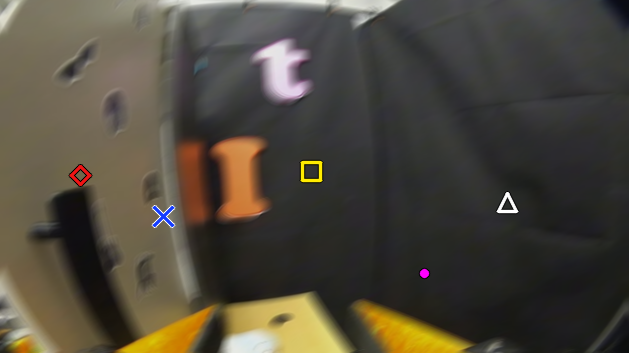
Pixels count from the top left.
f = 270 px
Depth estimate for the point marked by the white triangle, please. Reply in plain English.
Its depth is about 587 millimetres.
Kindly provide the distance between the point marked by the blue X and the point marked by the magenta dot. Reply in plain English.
It's about 877 millimetres.
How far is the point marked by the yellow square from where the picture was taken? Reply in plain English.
Maybe 968 millimetres.
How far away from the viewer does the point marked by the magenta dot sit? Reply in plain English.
Somewhere near 856 millimetres.
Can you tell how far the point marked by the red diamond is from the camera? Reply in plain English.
Depth: 139 millimetres.
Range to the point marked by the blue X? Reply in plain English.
Maybe 335 millimetres.
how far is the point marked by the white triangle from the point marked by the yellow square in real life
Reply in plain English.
Estimated: 671 millimetres.
